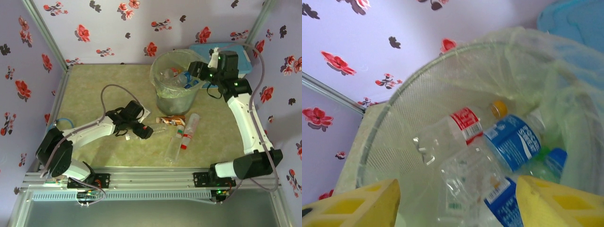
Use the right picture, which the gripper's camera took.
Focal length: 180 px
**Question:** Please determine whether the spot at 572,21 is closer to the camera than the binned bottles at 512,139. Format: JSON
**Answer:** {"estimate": false}

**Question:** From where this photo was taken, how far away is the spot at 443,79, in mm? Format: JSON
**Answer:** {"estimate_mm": 285}

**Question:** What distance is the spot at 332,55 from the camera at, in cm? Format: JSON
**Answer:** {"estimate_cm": 60.8}

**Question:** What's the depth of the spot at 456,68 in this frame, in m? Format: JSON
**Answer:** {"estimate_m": 0.268}

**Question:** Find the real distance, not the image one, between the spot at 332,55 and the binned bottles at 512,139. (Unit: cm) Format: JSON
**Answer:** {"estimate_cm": 65.7}

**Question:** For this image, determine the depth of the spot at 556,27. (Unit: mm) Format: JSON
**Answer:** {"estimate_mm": 313}

